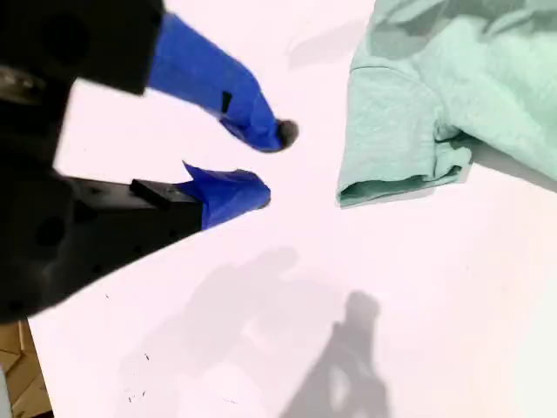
As for the point at (365, 87) and the point at (396, 288), the farther away is the point at (365, 87).
Along the camera's viewing axis, the point at (529, 382) is 0.097 m out.
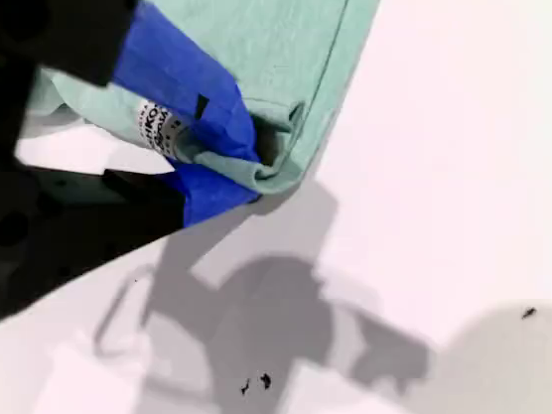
Along the camera's viewing axis, the point at (306, 86) is 0.087 m out.
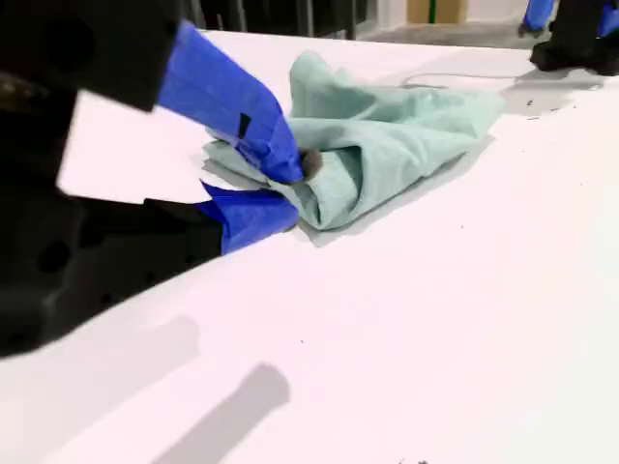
Along the camera's viewing axis, the point at (546, 419) is 0.090 m out.
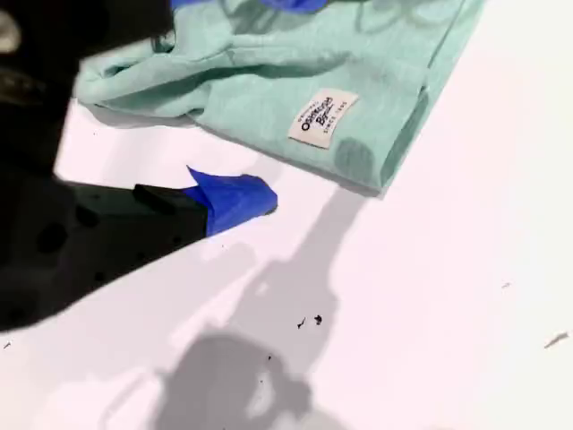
Along the camera's viewing axis, the point at (488, 149) is 0.106 m out.
